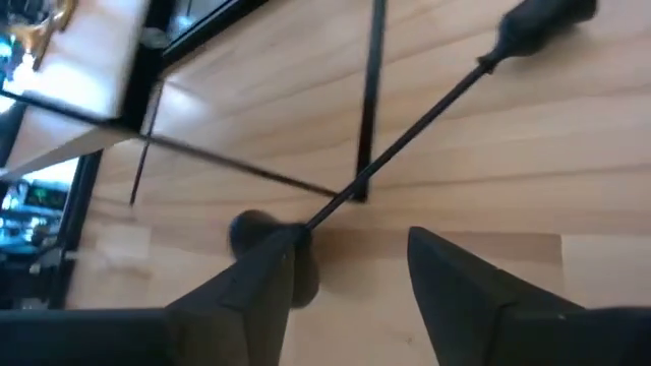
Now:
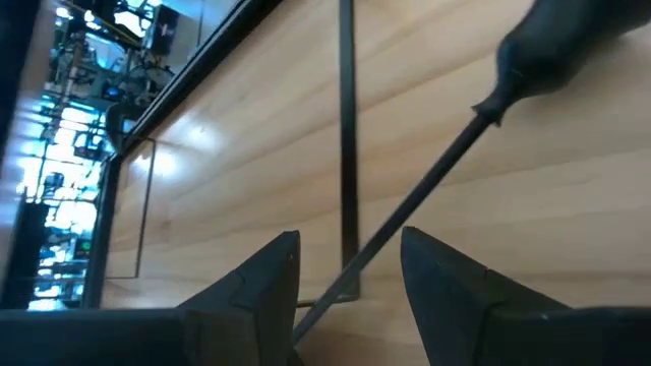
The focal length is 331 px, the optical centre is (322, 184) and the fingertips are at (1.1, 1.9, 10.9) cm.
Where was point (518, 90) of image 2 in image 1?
[510, 49]
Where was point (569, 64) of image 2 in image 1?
[543, 37]
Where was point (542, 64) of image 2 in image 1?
[527, 32]
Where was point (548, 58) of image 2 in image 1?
[532, 29]
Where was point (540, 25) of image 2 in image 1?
[529, 7]
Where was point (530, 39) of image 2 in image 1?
[521, 17]
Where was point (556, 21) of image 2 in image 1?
[539, 9]
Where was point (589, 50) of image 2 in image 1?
[555, 30]
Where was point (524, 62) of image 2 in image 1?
[516, 31]
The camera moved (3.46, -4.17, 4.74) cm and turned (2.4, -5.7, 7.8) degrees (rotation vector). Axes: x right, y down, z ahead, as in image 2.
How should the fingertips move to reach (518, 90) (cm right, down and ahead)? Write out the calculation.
In image 1: (510, 49)
Lens distortion: small
Corrected for the turn = (510, 49) rotated by (-2.4, 5.7, -7.8) degrees = (532, 30)
Shift in y = 30 - 90 = -60 px
Pixels from centre = 30 - 184 = -154 px
Depth = (focal length * move down - pixels from centre * move ahead) / shift = (331 * (-4.17) - (-154) * 4.74) / (-60) = (-1380.27 - (-729.96)) / (-60) = -650.31 / (-60) = 10.8 cm
Right of the camera = (x - centre x) * depth / focal length = (518 - 322) * 10.8 / 331 = 6.4 cm
Down from the camera = (y - centre y) * depth / focal length = (90 - 184) * 10.8 / 331 = -3.1 cm
Offset = (right, down, depth) - fingertips = (6.4, -3.1, 10.8) - (1.1, 1.9, 10.9) = (5.3, -5.0, -0.1) cm
If I closed now, would that point be between the fingertips? no
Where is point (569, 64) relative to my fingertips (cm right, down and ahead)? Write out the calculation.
In image 1: (543, 37)
Lens distortion: small
Corrected for the turn = (543, 37) rotated by (-2.4, 5.7, -7.8) degrees = (566, 11)
Shift in y = 11 - 64 = -53 px
Pixels from centre = 11 - 184 = -173 px
Depth = (focal length * move down - pixels from centre * move ahead) / shift = (331 * (-4.17) - (-173) * 4.74) / (-53) = (-1380.27 - (-820.02)) / (-53) = -560.25 / (-53) = 10.6 cm
Right of the camera = (x - centre x) * depth / focal length = (569 - 322) * 10.6 / 331 = 7.9 cm
Down from the camera = (y - centre y) * depth / focal length = (64 - 184) * 10.6 / 331 = -3.8 cm
Offset = (right, down, depth) - fingertips = (7.9, -3.8, 10.6) - (1.1, 1.9, 10.9) = (6.8, -5.7, -0.3) cm
If I closed now, would that point be between the fingertips? no
